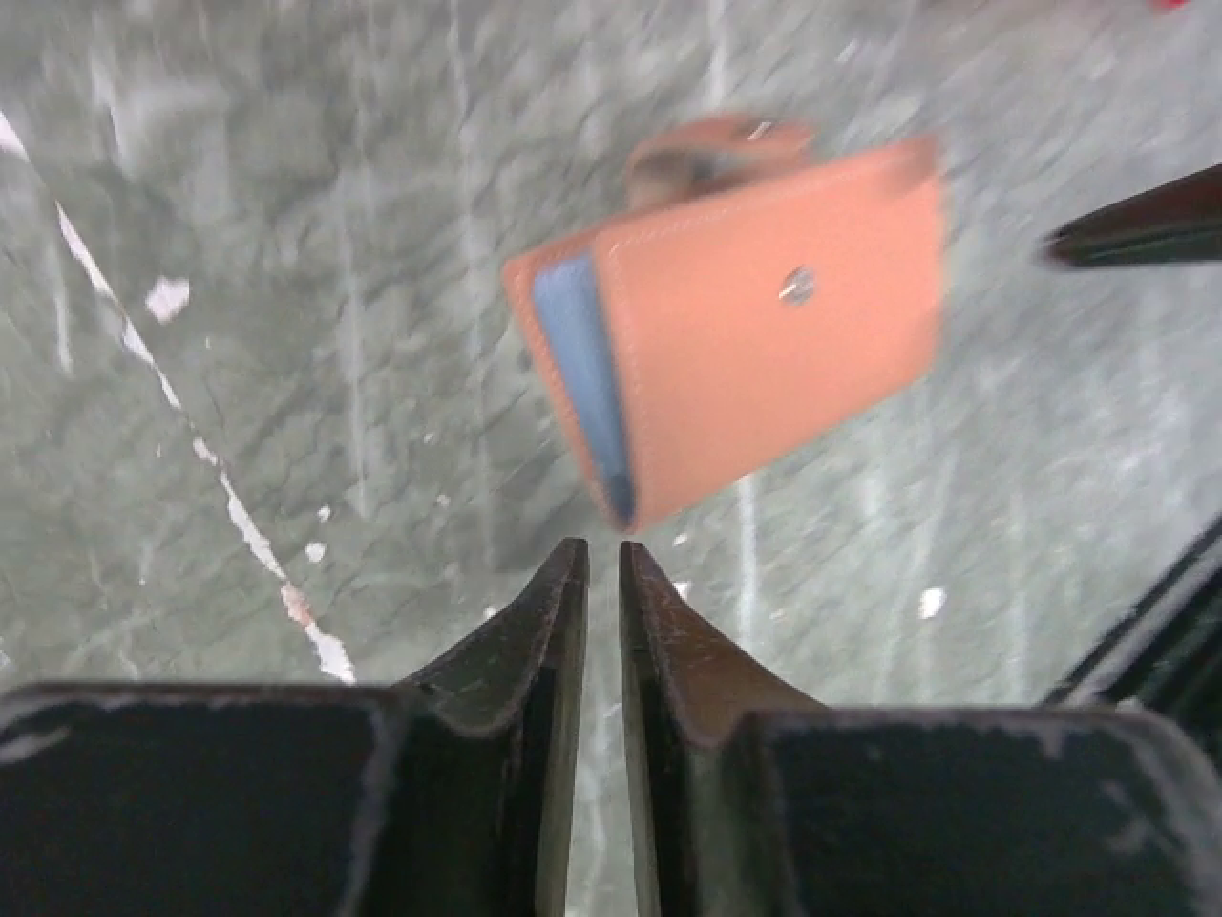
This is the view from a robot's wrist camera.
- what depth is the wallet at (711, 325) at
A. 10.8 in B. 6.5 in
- B
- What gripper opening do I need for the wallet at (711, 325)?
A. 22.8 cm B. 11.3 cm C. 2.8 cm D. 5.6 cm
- B
